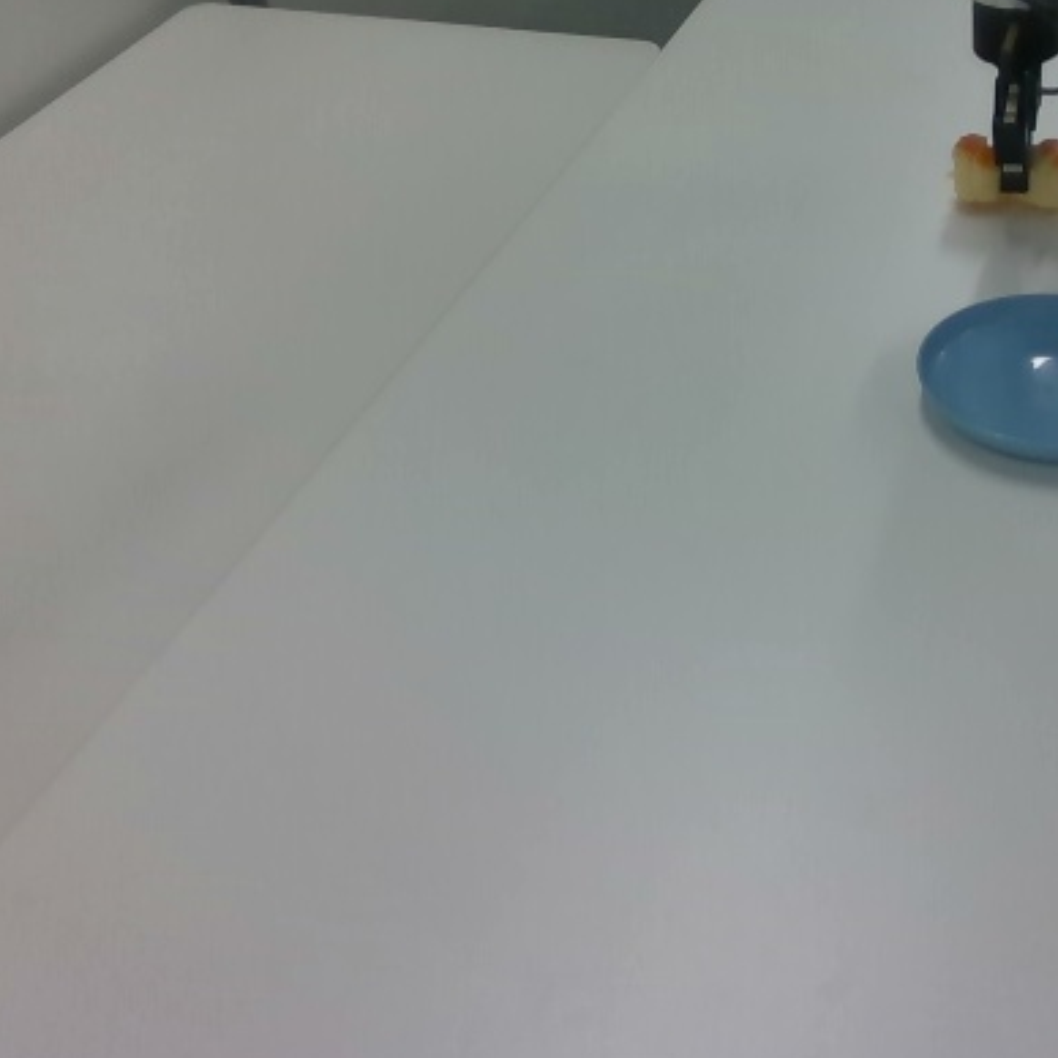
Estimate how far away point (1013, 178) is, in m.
1.411
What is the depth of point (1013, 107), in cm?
134.1
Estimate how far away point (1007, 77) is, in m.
1.341
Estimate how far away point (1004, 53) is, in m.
1.329
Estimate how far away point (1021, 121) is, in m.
1.333
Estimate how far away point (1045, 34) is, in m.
1.318
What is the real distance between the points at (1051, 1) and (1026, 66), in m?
0.154
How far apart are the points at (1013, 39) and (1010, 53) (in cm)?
1.2
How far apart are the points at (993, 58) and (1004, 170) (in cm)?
11.4
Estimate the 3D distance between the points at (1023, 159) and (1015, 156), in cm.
0.7
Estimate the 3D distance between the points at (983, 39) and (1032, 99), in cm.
7.0
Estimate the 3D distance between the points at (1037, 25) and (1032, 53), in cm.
2.3
